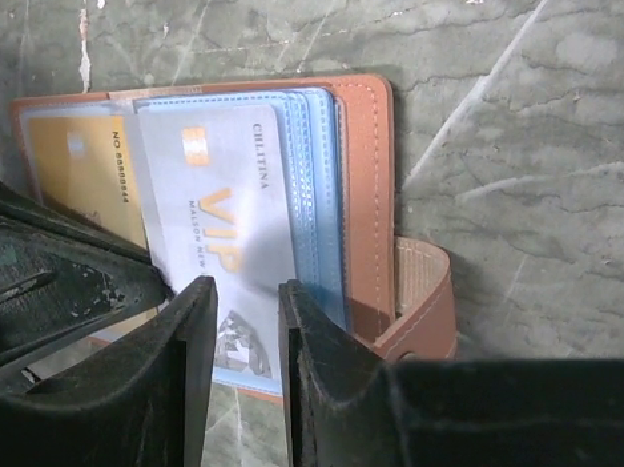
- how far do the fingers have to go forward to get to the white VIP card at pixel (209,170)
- around 2.6 centimetres
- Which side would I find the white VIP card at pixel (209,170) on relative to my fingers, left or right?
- left
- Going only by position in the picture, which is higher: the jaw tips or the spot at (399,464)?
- the jaw tips
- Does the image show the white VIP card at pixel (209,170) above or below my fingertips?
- above
